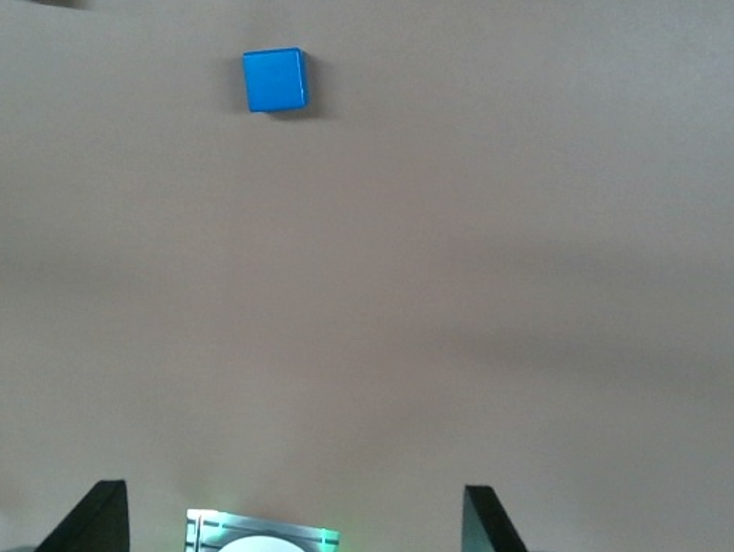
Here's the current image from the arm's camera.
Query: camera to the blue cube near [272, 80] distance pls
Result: About 497 millimeters
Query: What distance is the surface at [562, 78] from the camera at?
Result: About 547 millimeters
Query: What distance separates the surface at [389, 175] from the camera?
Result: About 573 millimeters
